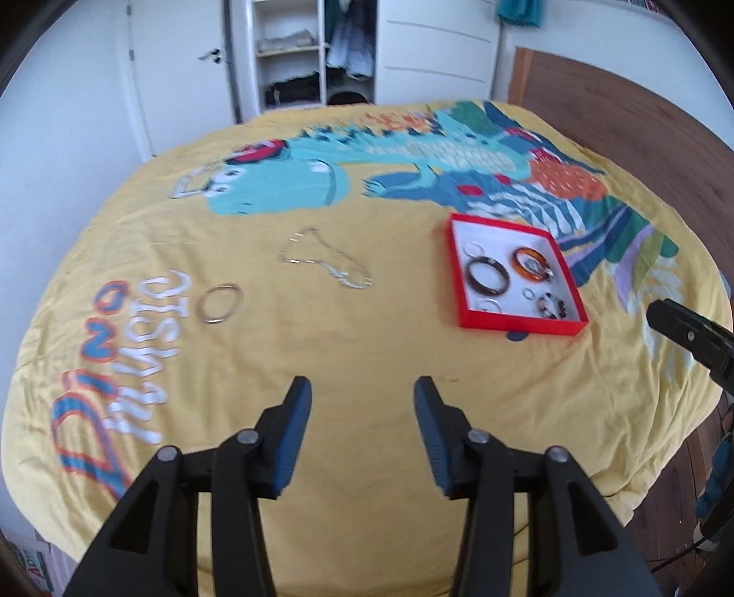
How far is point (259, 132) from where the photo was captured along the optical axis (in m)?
0.82

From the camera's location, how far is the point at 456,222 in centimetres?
44.5

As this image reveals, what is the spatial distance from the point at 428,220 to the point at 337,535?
1.567ft

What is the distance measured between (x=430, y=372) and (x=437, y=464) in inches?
9.39

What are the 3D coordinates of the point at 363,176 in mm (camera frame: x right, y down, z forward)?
(0, -297, 580)

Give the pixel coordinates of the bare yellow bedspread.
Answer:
(367, 349)

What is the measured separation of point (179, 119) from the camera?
1381 millimetres

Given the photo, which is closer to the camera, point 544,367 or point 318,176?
point 544,367

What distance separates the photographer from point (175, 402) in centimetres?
26.6

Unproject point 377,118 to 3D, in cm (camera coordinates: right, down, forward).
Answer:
(5.6, -73.7, 90.9)

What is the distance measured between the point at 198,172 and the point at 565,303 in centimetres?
94.3

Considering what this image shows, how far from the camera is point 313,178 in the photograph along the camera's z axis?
57.7 centimetres

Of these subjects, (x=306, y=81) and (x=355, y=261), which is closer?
(x=355, y=261)

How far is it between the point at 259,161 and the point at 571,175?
86.3cm

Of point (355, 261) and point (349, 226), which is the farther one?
point (349, 226)

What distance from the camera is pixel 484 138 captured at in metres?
0.80

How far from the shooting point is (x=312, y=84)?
47.88 inches

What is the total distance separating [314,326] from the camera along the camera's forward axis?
34.6 cm
